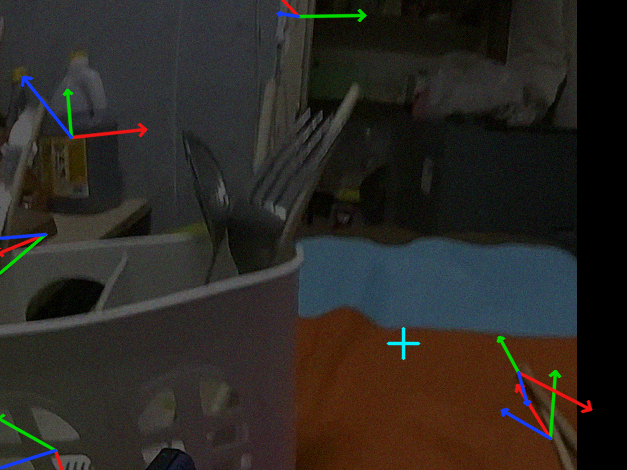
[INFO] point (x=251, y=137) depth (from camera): 766 mm
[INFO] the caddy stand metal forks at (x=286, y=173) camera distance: 167 mm
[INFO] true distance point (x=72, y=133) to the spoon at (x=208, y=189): 607 mm
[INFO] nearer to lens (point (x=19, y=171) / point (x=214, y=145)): Point (x=19, y=171)
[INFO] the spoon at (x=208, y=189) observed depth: 163 mm
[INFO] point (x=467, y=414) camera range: 253 mm
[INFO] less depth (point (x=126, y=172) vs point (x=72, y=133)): Point (x=72, y=133)
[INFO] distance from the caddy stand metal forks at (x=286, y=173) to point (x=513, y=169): 1112 mm
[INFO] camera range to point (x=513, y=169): 1114 mm
